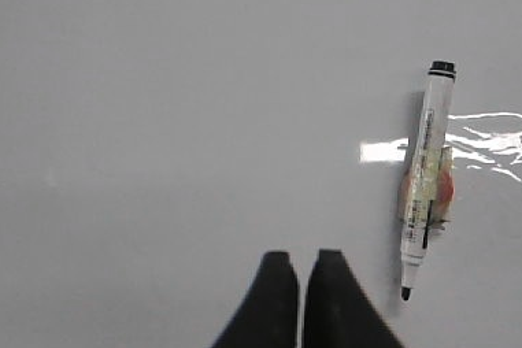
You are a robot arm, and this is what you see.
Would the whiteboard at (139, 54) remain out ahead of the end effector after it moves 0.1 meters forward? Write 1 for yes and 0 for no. 1
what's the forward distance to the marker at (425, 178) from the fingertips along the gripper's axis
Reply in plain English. For the fingertips to be even with the marker at (425, 178), the arm must advance 24.2 centimeters.
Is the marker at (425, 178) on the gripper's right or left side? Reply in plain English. To center on the marker at (425, 178), the arm must translate right.
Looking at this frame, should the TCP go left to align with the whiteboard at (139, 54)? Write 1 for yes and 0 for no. 1
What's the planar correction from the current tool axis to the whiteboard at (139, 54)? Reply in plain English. Aligning the claw with the whiteboard at (139, 54) in the gripper's frame takes 9.6 centimeters left and 4.3 centimeters down.
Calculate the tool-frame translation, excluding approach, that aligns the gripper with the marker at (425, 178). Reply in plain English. In the gripper frame, pointing the fingers straight at the marker at (425, 178) calls for a shift of 7.3 centimeters right and 9.8 centimeters down.
